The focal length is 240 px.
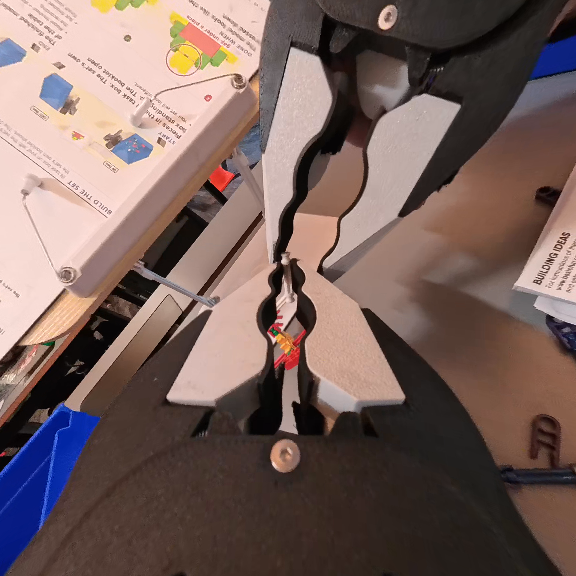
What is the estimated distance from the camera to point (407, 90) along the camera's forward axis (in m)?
0.10

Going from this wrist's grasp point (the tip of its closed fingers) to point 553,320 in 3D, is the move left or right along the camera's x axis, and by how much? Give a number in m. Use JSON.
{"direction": "right", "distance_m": 0.164}

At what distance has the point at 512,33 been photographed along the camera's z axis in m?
0.07

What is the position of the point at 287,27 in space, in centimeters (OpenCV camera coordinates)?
(0.0, -10.1, 9.4)

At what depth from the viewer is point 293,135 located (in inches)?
4.31

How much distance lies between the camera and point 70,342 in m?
1.38

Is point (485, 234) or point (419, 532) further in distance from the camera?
point (485, 234)

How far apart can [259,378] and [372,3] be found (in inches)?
4.88

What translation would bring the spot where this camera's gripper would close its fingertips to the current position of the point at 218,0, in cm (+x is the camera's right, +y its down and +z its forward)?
(-6.0, -23.5, 5.8)

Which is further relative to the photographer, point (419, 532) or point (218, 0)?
point (218, 0)

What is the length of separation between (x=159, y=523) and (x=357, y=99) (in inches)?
6.33

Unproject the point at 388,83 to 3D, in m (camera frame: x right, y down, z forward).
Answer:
(0.043, -0.087, 0.103)

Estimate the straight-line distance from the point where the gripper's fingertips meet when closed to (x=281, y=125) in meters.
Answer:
0.07

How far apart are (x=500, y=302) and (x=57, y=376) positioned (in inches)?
83.29

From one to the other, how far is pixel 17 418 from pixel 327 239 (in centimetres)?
223.1

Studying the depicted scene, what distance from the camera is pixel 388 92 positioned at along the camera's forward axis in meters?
0.11

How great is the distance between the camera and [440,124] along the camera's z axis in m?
0.09

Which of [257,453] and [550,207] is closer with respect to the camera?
[257,453]

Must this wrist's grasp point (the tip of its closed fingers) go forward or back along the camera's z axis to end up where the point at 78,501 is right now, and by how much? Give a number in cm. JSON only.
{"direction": "back", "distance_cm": 10.5}

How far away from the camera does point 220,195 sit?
1944mm

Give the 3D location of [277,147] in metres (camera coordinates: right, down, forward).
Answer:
(-0.005, -0.067, 0.115)

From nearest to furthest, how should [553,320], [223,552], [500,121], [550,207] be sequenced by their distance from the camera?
[223,552], [500,121], [553,320], [550,207]

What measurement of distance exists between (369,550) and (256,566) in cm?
1.8

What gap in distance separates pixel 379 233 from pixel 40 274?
9.52 inches

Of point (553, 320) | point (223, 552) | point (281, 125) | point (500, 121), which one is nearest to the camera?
point (223, 552)

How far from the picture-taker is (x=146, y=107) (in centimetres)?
18.8

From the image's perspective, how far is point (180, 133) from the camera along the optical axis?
0.20 metres
